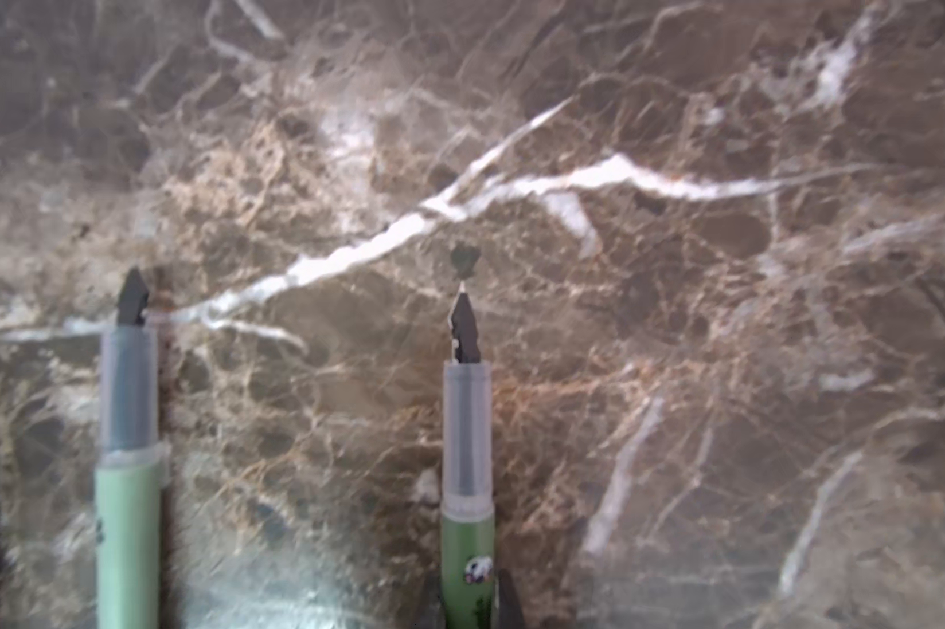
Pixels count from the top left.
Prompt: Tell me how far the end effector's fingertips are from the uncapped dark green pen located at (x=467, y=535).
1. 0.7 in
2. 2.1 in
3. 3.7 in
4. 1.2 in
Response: 1

